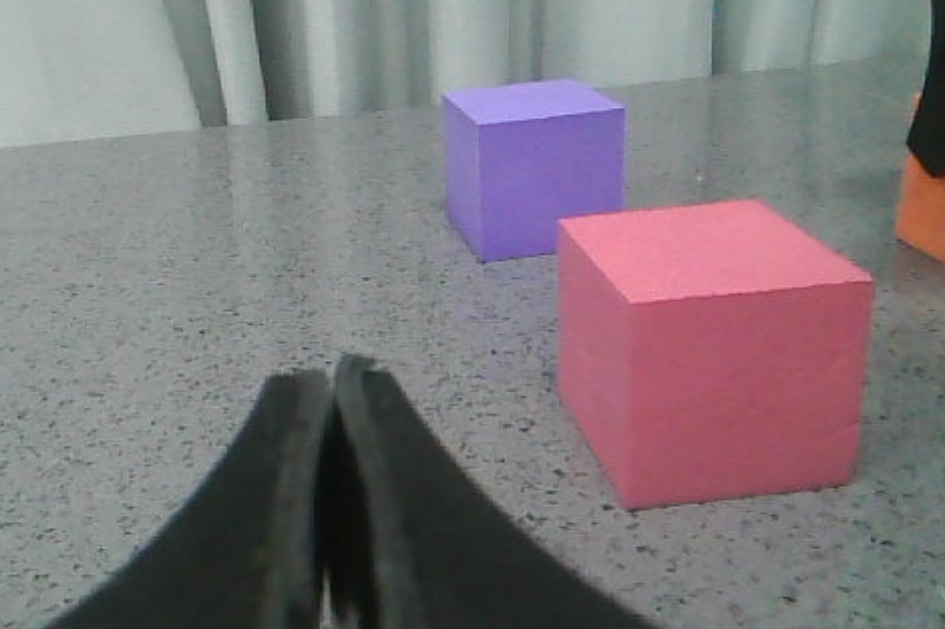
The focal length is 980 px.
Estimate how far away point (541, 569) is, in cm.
7.3
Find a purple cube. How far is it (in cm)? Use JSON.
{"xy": [533, 147], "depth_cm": 39.4}
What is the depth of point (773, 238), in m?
0.263
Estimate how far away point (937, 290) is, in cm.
35.4
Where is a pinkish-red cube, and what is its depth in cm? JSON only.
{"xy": [716, 328], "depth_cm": 23.8}
